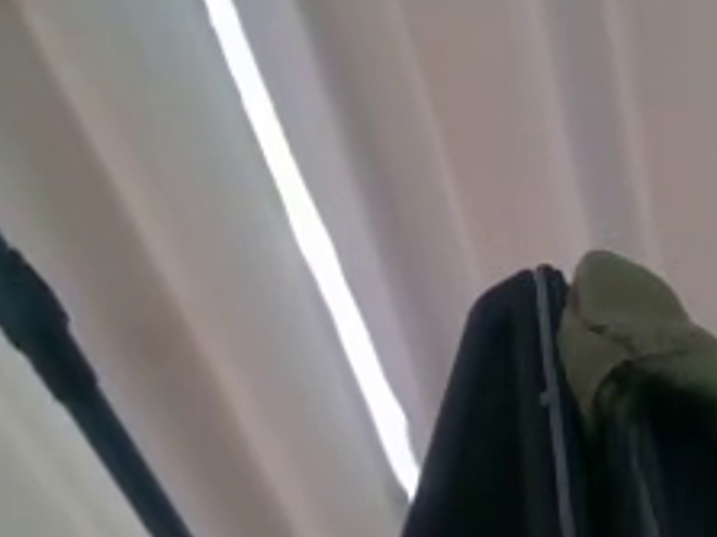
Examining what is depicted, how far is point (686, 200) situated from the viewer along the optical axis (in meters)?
0.885

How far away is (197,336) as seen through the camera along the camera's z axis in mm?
897

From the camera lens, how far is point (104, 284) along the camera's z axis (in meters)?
0.822

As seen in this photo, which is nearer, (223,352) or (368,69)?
(368,69)

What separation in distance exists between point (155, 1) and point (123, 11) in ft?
0.083

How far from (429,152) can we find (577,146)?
0.113 metres

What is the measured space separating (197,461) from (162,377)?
10.3cm

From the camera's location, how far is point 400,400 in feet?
2.971

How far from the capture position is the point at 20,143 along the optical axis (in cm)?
73.7

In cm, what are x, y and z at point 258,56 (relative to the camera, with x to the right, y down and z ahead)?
(-6.2, -13.5, 69.0)

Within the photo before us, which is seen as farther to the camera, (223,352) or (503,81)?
(223,352)

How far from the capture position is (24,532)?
0.938 meters

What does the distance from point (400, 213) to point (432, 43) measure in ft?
0.442

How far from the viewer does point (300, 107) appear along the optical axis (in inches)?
28.10

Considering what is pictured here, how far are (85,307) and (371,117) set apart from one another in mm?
258

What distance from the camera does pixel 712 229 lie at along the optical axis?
900 millimetres

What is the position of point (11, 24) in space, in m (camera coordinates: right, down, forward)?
(-0.219, -0.155, 0.712)

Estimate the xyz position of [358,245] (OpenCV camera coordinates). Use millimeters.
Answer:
(0, -17, 795)

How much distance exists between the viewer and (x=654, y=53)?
80.5cm

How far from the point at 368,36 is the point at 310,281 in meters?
0.190
